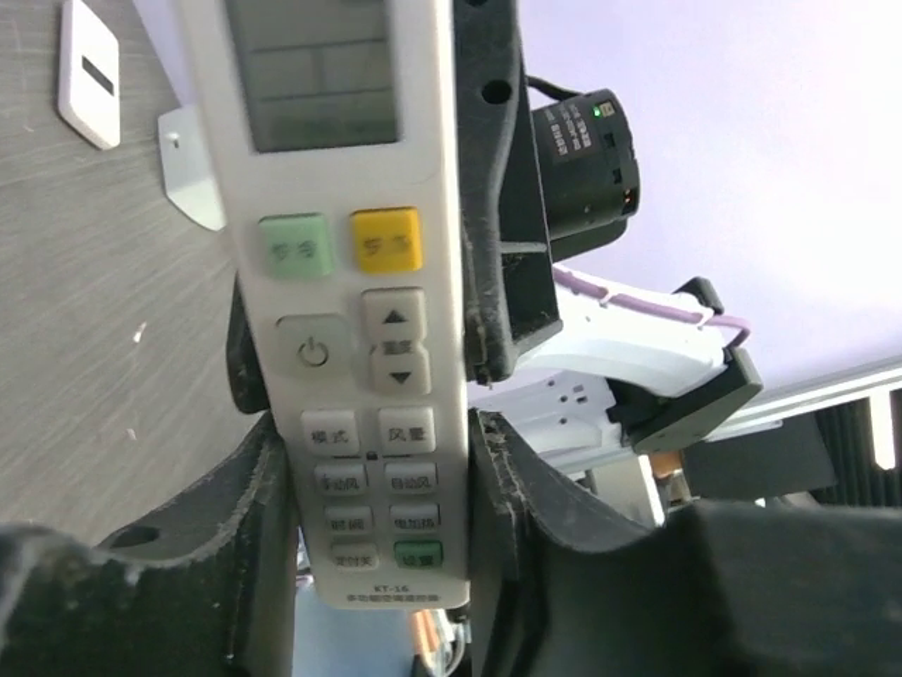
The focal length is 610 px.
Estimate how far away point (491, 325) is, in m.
0.106
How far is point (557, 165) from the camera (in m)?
0.241
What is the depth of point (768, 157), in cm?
72.4
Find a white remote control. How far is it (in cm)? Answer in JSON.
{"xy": [324, 78], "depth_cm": 8.2}
